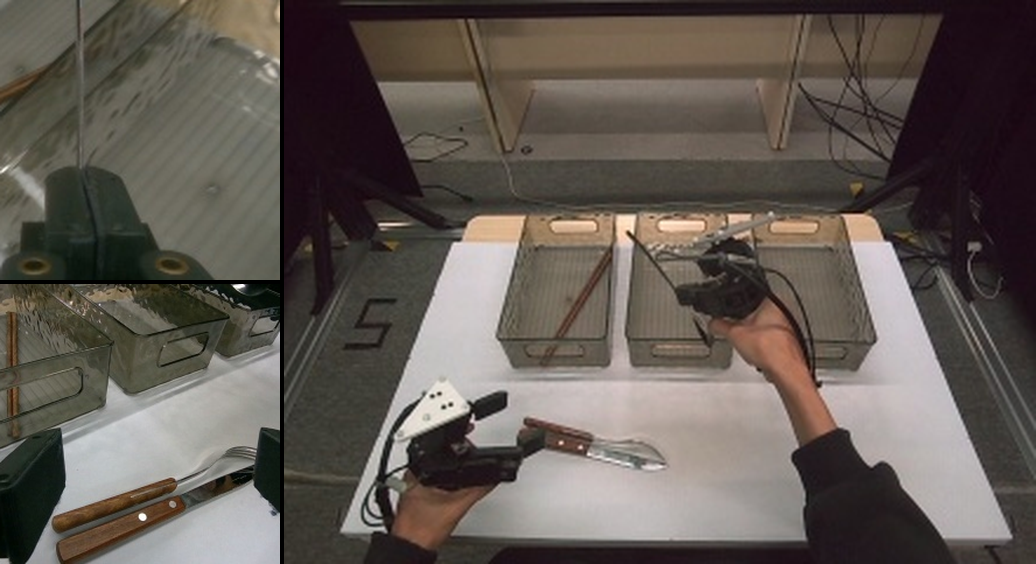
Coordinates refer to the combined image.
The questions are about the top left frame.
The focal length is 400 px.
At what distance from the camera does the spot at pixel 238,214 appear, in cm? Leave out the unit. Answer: 27.7
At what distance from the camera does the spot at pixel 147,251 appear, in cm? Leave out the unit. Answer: 8.0
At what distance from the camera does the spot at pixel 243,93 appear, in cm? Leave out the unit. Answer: 33.3
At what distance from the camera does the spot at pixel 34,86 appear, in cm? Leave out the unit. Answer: 23.2
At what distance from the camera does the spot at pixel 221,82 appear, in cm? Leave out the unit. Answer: 33.8
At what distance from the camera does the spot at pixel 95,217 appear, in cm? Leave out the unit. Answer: 8.3
